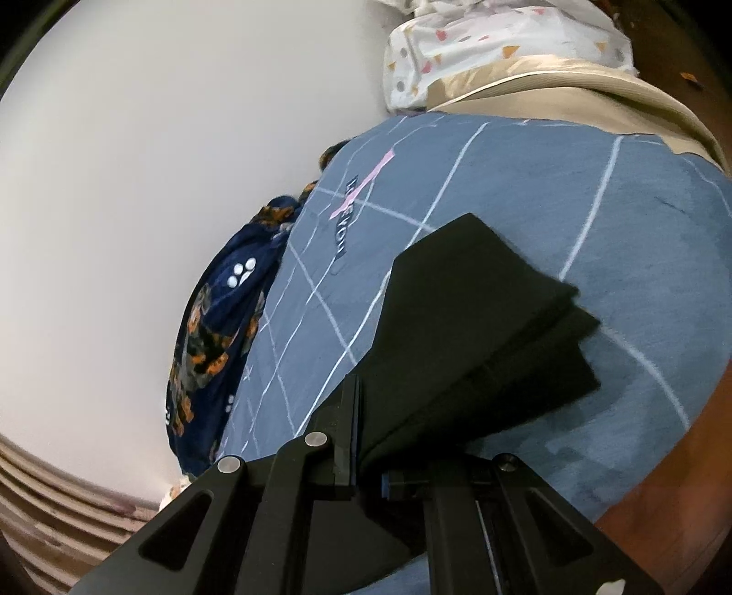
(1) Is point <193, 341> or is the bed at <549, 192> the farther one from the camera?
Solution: point <193, 341>
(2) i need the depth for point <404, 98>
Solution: about 0.495 m
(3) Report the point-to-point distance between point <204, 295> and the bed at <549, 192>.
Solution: about 0.632 m
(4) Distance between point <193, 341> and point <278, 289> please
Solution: about 0.241 m
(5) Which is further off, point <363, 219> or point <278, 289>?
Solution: point <278, 289>
